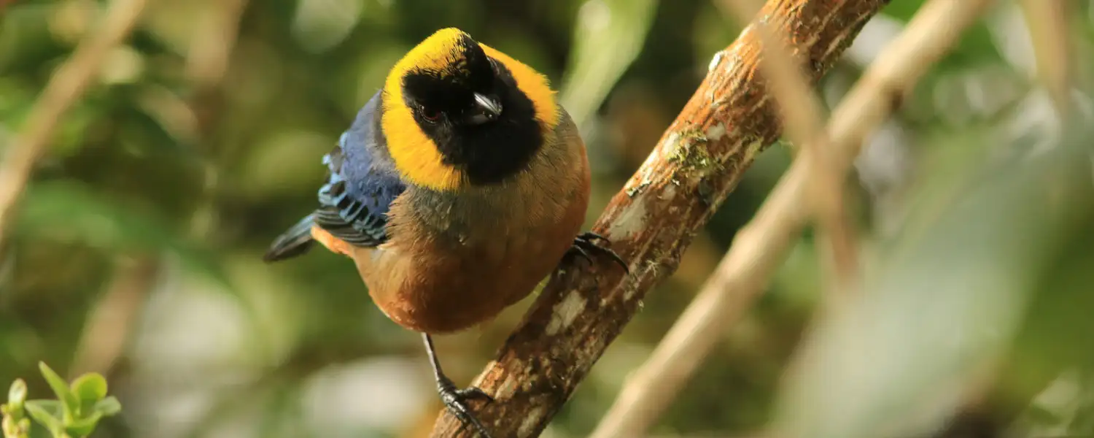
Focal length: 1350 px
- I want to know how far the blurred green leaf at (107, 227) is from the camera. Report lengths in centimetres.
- The camera is separated from the blurred green leaf at (107, 227) by 34.6 cm.
